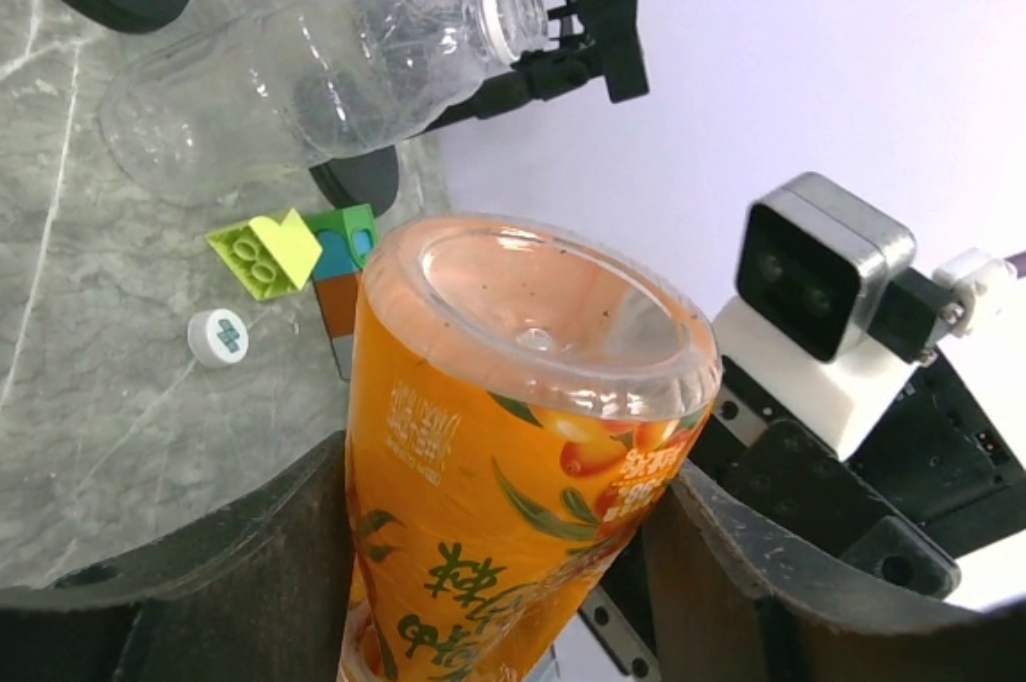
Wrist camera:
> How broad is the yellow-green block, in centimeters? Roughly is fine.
5
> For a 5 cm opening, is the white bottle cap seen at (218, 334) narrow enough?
Yes.
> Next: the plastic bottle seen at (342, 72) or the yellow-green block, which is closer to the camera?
plastic bottle
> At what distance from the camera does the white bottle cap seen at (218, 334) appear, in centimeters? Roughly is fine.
35
